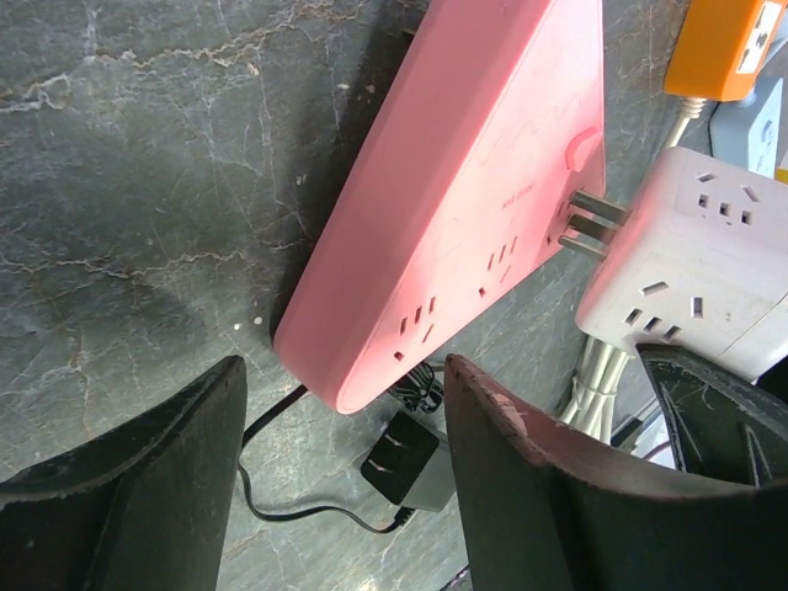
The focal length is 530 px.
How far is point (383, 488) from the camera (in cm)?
23.4
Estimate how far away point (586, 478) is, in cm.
6.4
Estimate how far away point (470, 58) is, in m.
0.125
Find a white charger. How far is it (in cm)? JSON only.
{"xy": [719, 280], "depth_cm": 15.6}
